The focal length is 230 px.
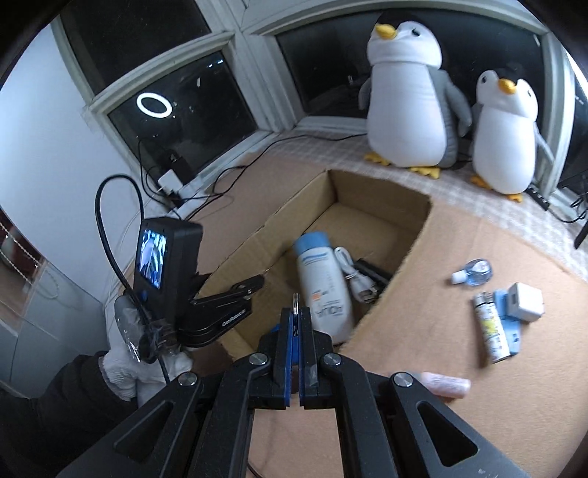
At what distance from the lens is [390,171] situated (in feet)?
1.216

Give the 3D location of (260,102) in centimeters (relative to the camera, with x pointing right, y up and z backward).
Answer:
(-10.5, 45.5, -55.9)

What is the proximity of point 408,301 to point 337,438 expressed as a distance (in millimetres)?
165

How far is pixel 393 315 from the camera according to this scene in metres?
0.225

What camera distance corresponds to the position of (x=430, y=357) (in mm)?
183

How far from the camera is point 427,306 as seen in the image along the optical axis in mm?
216

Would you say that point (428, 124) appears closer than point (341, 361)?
No

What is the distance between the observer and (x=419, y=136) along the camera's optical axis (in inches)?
11.32

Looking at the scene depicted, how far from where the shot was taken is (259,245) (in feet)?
0.952

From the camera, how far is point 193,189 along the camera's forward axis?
49.0cm

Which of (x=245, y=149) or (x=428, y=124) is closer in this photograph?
(x=428, y=124)

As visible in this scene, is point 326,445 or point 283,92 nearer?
point 326,445

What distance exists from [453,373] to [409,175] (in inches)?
12.77

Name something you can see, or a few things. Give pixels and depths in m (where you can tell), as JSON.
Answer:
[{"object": "small clear bottle", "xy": [474, 272]}, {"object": "pink tube", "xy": [447, 384], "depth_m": 0.146}, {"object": "small metal ring", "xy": [295, 299]}, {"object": "white charger", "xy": [524, 302]}, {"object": "box", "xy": [375, 188], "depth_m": 0.278}, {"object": "lighter", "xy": [491, 325]}]

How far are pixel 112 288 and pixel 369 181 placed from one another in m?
0.630

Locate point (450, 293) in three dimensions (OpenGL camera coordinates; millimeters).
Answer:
(178, -43, -213)

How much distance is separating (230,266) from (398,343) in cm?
21.3

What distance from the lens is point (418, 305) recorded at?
22.1 centimetres
